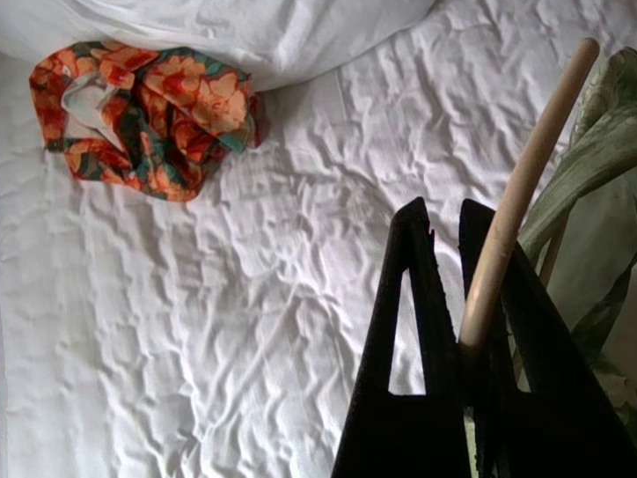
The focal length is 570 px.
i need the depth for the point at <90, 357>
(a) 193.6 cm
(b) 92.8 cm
b

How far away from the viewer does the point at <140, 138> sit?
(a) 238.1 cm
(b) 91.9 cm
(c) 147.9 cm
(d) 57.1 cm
b

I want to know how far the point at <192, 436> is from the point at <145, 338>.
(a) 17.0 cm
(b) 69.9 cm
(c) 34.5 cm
a

